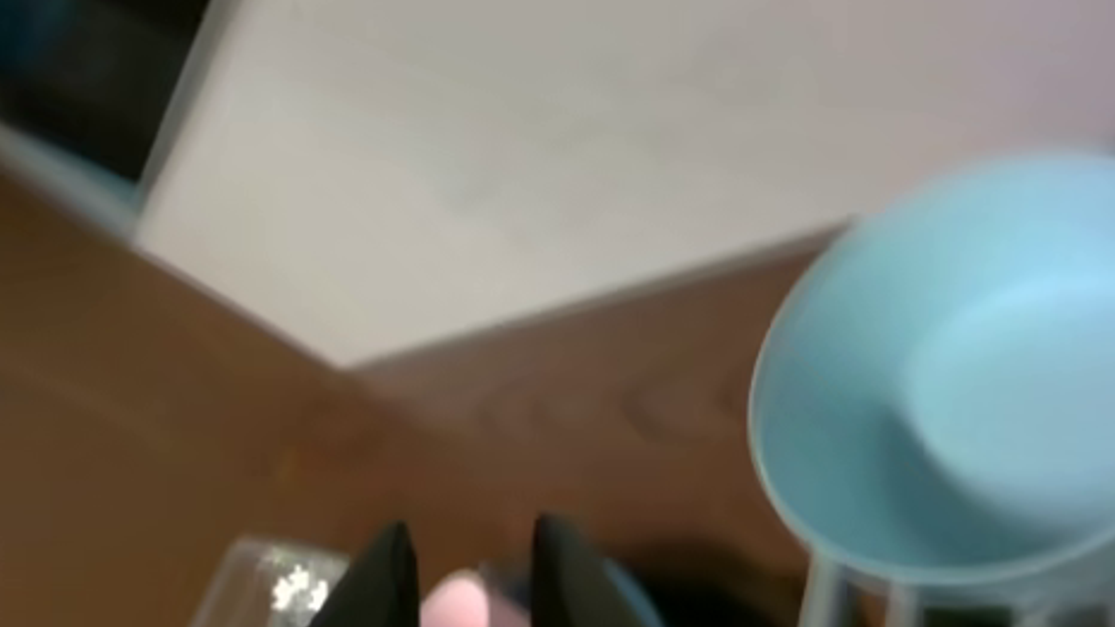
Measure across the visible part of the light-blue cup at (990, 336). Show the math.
Actual size ≈ 11.5 cm
Opposite edges: (990, 163), (990, 604)
Size in the image = 604 − 163 = 441 px
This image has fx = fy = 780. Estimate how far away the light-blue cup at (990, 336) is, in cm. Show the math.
Depth = focal length × actual size ÷ size in the image = 780 × 11.5 ÷ 441 = 20.3 cm
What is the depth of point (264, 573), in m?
0.725
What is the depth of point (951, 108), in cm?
35.5
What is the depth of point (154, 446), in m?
1.056
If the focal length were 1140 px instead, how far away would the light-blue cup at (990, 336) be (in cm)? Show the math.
Depth = focal length × actual size ÷ size in the image = 1140 × 11.5 ÷ 441 = 29.7 cm
